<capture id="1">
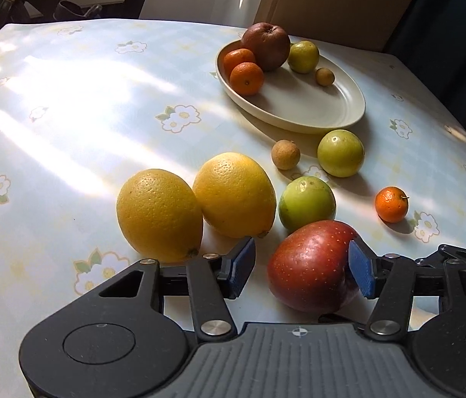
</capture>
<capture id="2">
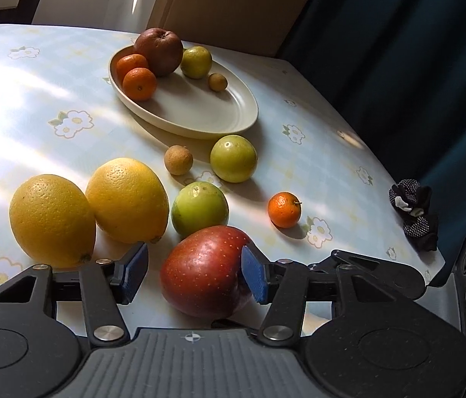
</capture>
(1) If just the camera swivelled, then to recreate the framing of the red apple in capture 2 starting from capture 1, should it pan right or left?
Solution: right
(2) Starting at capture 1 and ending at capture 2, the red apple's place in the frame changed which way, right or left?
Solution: left
